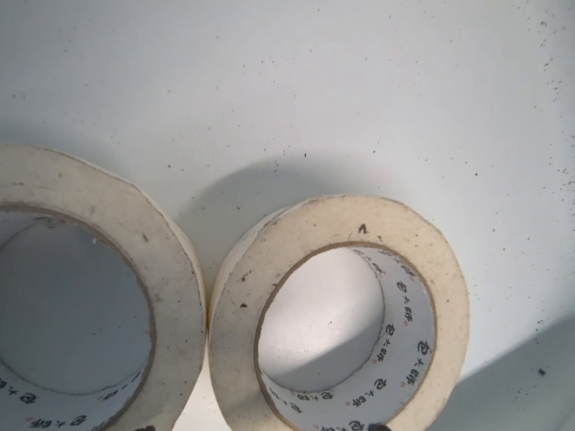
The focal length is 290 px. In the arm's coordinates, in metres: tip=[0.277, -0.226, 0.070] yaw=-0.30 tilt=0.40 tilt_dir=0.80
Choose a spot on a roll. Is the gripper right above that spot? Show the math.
Roll: pixel (304, 429)
Spot straight below the gripper: (258, 396)
Offset right in the picture: about 0.020 m
Offset up in the picture: about -0.019 m
Picture right, in the arm's axes = (cos(yaw), sin(yaw)) = (cos(-0.30), sin(-0.30)) = (0.955, -0.296)
Picture up, in the arm's axes = (-sin(yaw), cos(yaw)) = (0.296, 0.955)
Move = offset right * picture right + offset up * picture up = 0.020 * (0.955, -0.296) + (-0.019) * (0.296, 0.955) = (0.013, -0.024) m
New position = tip + move = (0.277, -0.226) + (0.013, -0.024) = (0.290, -0.250) m
Distance to move = sqrt(0.013^2 + (-0.024)^2) = 0.027 m
Lined up (within 0.02 m)? 0.027 >= 0.02, so no
